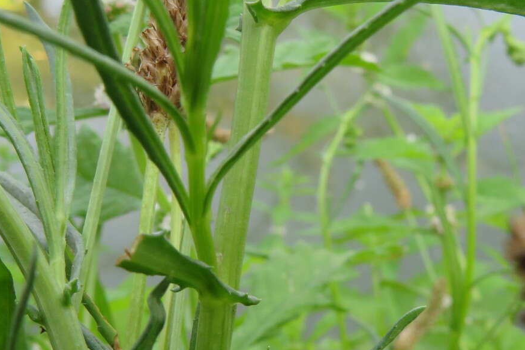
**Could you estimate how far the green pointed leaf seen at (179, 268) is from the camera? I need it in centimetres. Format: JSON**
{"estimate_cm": 11.8}

